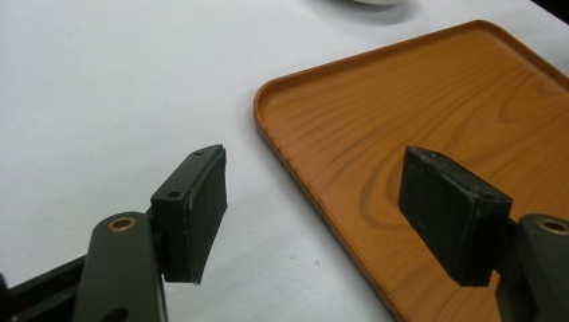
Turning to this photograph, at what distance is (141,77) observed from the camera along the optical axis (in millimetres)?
207

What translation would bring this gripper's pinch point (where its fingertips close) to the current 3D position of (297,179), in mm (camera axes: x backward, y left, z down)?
(-70, 2, 9)

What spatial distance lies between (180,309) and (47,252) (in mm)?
69

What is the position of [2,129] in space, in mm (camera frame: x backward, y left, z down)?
(-165, 161, -18)

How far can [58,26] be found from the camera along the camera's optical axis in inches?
8.44

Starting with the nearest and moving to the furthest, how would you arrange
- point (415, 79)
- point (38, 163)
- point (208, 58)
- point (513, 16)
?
1. point (38, 163)
2. point (208, 58)
3. point (415, 79)
4. point (513, 16)

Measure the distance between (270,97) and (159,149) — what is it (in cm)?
8.7

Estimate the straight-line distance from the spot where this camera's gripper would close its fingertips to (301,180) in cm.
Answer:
6.9

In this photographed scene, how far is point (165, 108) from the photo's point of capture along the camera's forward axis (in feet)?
0.648

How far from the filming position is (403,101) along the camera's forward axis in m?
0.258

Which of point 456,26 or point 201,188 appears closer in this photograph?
point 201,188

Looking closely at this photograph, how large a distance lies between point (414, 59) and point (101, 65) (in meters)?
0.283

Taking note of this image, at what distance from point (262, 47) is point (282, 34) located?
31 millimetres

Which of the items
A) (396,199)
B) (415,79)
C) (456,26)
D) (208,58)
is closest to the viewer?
(396,199)

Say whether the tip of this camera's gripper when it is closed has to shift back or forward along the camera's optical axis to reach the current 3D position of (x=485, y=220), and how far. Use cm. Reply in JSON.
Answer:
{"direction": "back", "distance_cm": 4.1}

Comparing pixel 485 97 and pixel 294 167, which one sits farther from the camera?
pixel 485 97

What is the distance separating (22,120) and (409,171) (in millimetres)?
211

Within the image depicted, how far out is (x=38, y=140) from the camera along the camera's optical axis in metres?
0.166

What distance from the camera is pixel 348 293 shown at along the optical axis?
159 mm

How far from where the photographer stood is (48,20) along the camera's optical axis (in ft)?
0.705

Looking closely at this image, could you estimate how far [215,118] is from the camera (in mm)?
202

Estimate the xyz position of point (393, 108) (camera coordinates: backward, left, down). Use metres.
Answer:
(-0.250, -0.094, -0.046)

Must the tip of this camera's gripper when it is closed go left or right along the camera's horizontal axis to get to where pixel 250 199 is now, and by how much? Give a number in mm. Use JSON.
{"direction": "left", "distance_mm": 31}

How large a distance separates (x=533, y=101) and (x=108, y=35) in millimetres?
420

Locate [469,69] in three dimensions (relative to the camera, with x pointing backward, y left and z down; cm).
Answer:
(-32.0, -20.4, -10.2)

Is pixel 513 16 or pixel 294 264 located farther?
pixel 513 16

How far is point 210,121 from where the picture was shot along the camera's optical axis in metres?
0.200
